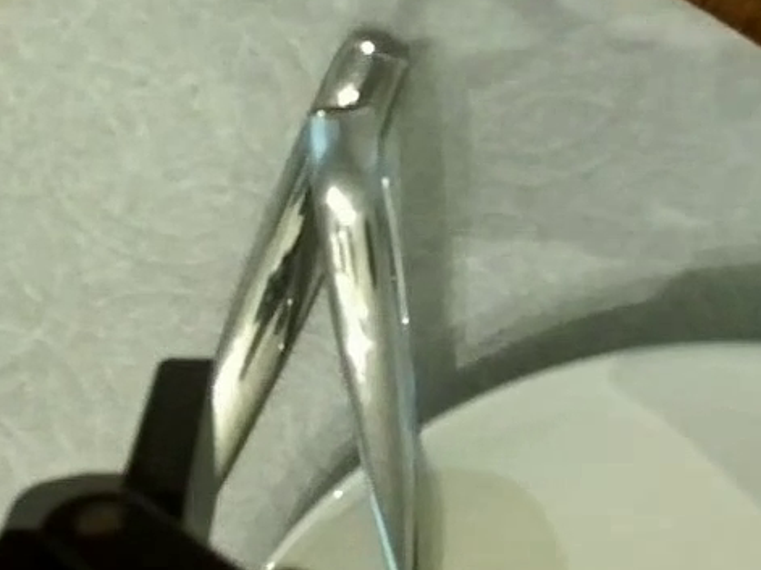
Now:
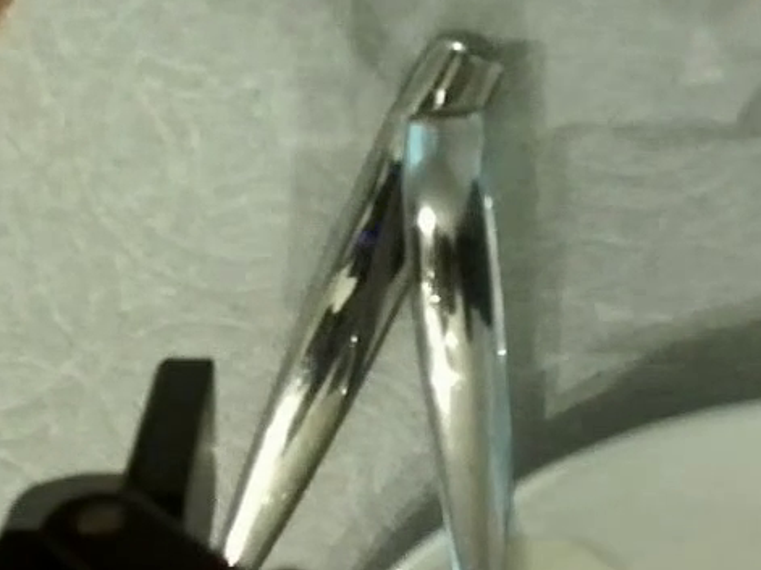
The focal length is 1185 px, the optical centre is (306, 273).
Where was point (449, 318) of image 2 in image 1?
[360, 293]
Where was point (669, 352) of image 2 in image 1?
[565, 310]
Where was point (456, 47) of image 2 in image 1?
[366, 47]
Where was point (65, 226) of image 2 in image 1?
[31, 210]
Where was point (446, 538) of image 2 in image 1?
[363, 475]
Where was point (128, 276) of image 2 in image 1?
[88, 253]
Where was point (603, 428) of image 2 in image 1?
[509, 378]
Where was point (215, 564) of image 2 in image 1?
on the gripper
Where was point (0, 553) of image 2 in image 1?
on the gripper
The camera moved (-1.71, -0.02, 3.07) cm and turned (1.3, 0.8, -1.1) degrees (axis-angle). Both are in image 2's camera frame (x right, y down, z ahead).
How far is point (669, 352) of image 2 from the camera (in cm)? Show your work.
Same point in image 1: (565, 310)
Lens distortion: small
Corrected for the turn = (565, 310) rotated by (-1.3, -0.8, 1.1) degrees = (547, 342)
Shift in x = 547 - 669 = -122 px
Pixels from centre = 547 - 306 = 241 px
Depth = (focal length * move right - pixels from centre * move ahead) / shift = (1185 * (-1.71) - 241 * 3.07) / (-122) = (-2026.35 - 739.87) / (-122) = -2766.22 / (-122) = 22.7 cm
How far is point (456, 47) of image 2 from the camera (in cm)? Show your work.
Same point in image 1: (366, 47)
Lens distortion: small
Corrected for the turn = (366, 47) rotated by (-1.3, -0.8, 1.1) degrees = (353, 76)
Shift in x = 353 - 456 = -103 px
Pixels from centre = 353 - 306 = 47 px
Depth = (focal length * move right - pixels from centre * move ahead) / shift = (1185 * (-1.71) - 47 * 3.07) / (-103) = (-2026.35 - 144.29) / (-103) = -2170.64 / (-103) = 21.1 cm
